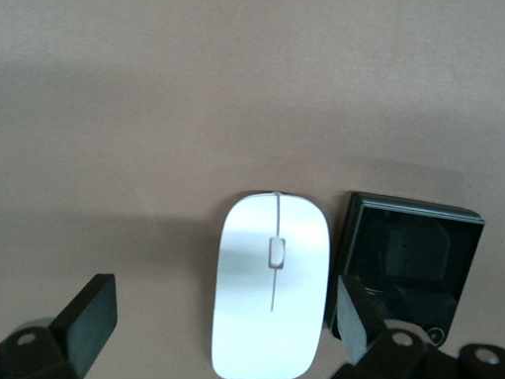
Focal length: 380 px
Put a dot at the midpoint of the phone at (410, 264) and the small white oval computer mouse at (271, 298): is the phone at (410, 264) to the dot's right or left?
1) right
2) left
1)
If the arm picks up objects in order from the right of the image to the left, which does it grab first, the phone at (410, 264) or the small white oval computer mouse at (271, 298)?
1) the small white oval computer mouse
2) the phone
2)
